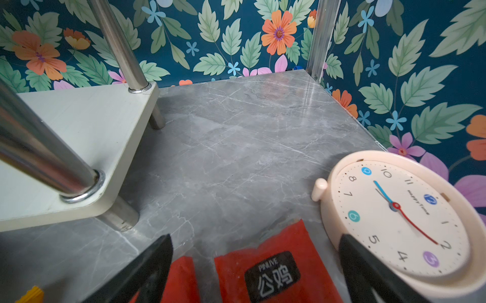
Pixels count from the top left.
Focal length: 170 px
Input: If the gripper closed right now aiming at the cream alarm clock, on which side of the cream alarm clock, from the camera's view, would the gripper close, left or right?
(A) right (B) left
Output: B
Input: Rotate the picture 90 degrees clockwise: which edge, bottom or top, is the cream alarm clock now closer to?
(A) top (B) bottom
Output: B
